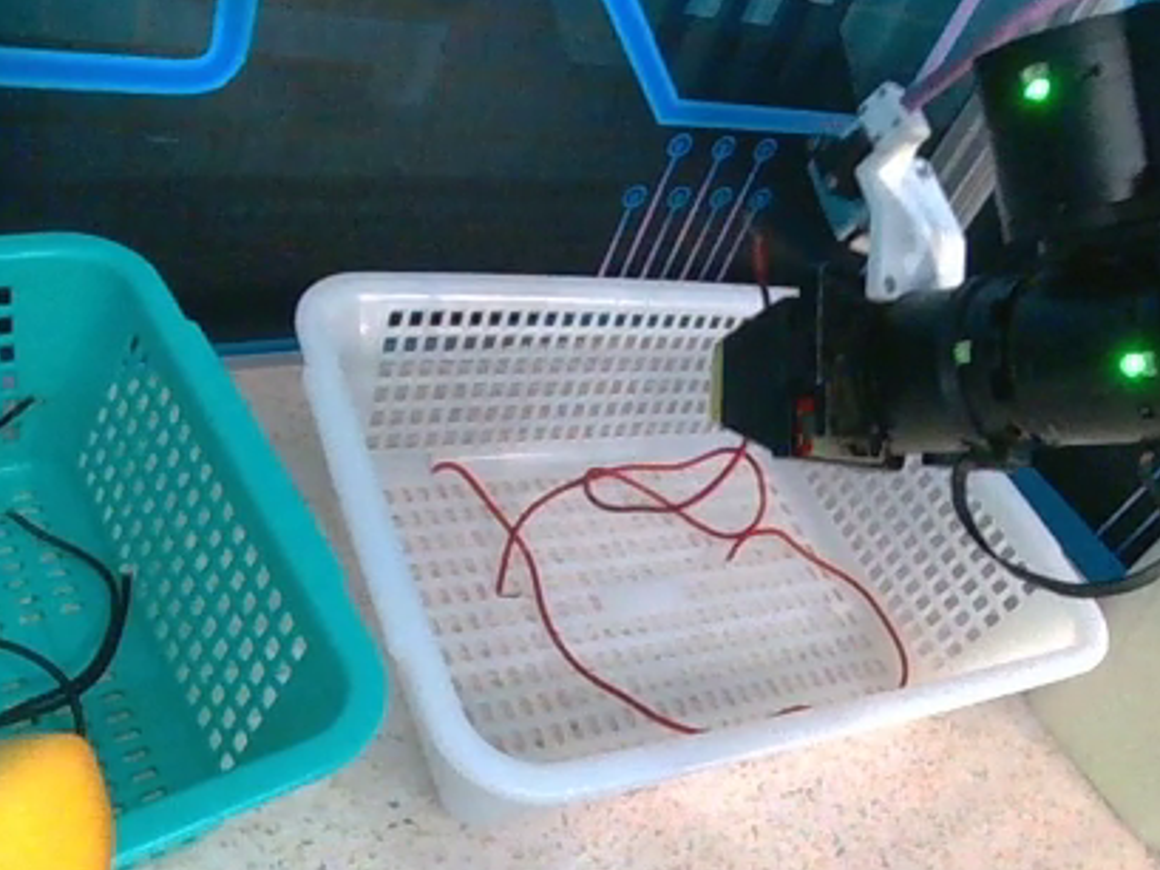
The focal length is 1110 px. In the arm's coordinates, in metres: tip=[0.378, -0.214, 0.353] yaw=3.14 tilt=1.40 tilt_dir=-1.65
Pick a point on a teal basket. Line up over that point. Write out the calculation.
Teal basket: pixel (265, 627)
Where the gripper would land: below the picture
Gap right in the picture ≈ -0.041 m
Gap up in the picture ≈ 0.206 m
Picture right, in the arm's axes = (cos(yaw), sin(yaw)) = (cos(3.14), sin(3.14)) = (-1.000, 0.002)
Picture up, in the arm's axes = (-sin(yaw), cos(yaw)) = (-0.002, -1.000)
Move = gap right × picture right + gap up × picture up = -0.041 × (-1.000, 0.002) + 0.206 × (-0.002, -1.000) = (0.041, -0.206) m
New position = tip + move = (0.378, -0.214) + (0.041, -0.206) = (0.419, -0.420) m
Distance to move = √(0.041² + (-0.206)²) = 0.210 m
Lined up to begin with (within 0.02 m)? 0.210 ≥ 0.02, so no
